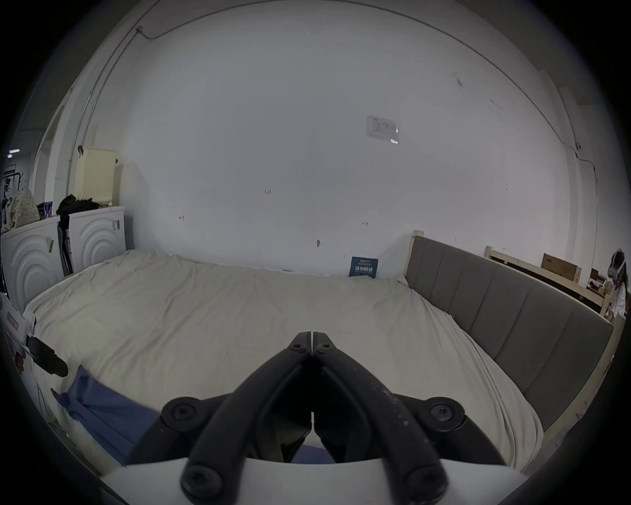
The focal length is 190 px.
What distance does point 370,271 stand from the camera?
1.177 meters

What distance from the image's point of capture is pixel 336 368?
0.070m

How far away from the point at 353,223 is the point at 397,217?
29.7 centimetres

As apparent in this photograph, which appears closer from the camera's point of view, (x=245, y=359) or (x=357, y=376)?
(x=357, y=376)

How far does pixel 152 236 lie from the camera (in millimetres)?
1108

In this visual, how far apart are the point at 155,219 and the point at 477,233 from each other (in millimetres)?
2519

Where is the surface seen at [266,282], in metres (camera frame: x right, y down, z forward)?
(-0.240, 0.144, 0.886)

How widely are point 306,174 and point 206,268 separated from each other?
2.618 feet

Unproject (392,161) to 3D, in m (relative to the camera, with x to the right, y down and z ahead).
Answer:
(0.482, -0.575, 1.022)

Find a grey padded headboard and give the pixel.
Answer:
(513, 317)

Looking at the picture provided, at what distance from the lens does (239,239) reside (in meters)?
1.122

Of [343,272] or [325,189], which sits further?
[343,272]

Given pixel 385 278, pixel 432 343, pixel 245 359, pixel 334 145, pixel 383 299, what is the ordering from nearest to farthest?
pixel 245 359
pixel 432 343
pixel 383 299
pixel 334 145
pixel 385 278

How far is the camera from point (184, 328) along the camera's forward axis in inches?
17.40

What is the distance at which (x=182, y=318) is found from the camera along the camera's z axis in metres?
0.480

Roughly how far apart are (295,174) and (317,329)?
864 millimetres

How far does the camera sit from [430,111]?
918 millimetres

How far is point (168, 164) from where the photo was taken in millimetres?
988
